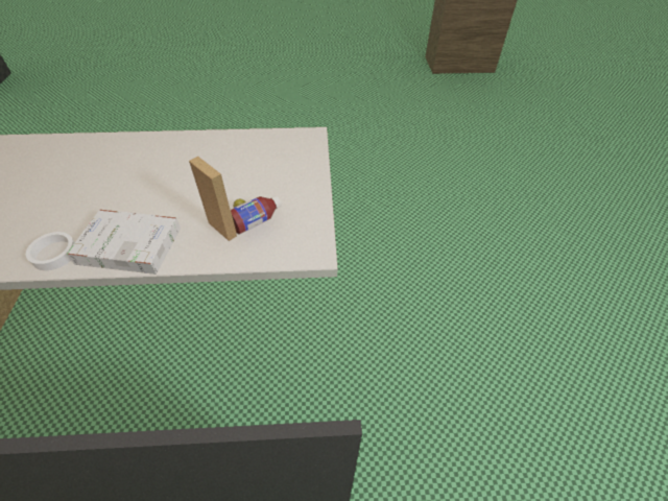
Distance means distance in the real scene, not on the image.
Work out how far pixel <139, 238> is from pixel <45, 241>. Roughly 0.223 m
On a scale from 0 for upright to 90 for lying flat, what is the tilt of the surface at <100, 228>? Roughly 90 degrees
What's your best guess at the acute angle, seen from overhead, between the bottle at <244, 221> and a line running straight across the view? Roughly 38 degrees
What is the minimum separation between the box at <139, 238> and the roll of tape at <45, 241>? Roughly 0.013 m
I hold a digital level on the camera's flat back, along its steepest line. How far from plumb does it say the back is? Roughly 49 degrees
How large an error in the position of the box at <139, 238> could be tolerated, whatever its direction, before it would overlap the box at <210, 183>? Roughly 0.064 m
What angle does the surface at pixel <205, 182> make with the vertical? Roughly 1 degree
